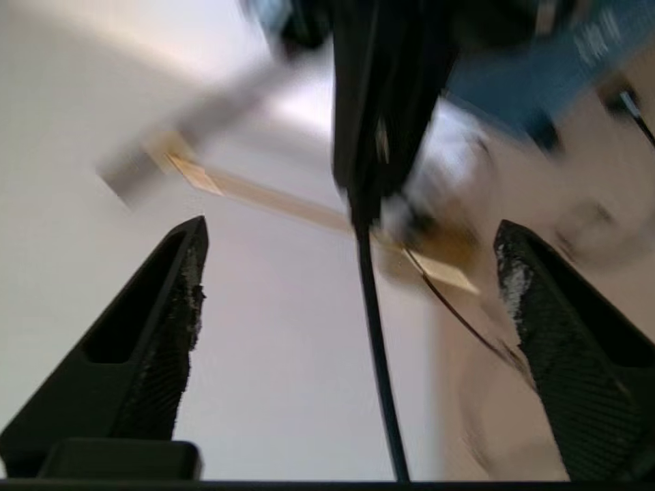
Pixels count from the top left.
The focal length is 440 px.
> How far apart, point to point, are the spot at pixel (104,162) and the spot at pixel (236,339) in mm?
288 millimeters
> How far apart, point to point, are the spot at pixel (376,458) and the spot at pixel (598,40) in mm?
556 millimeters
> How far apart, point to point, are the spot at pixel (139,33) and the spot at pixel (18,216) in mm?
339 millimeters
